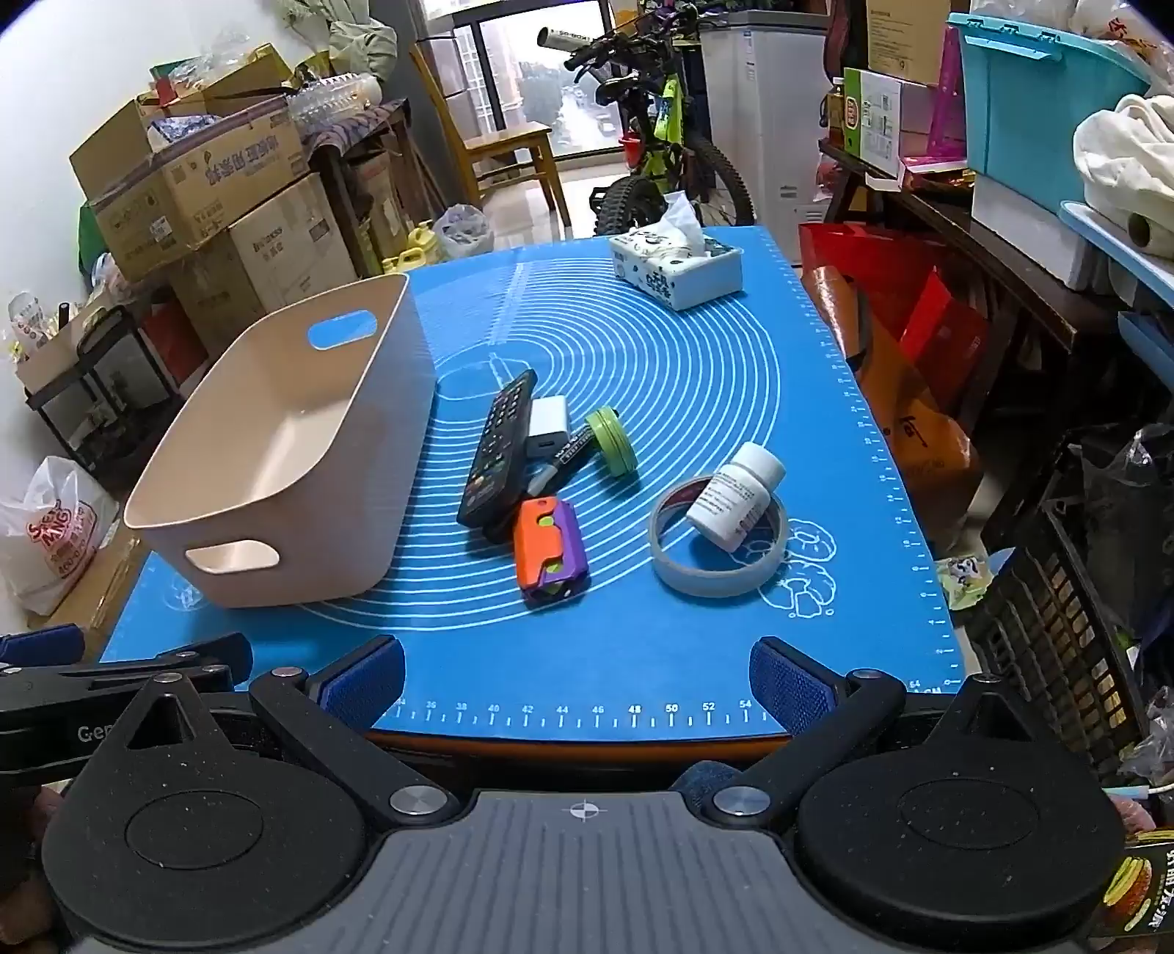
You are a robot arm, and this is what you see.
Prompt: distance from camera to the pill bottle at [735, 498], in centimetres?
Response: About 31.0cm

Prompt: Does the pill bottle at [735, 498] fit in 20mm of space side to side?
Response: No

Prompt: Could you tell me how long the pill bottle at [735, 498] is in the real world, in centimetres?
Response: About 6.4cm

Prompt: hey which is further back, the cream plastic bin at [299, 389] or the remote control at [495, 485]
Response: The cream plastic bin

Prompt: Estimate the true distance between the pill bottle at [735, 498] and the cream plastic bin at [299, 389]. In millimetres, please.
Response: About 470mm

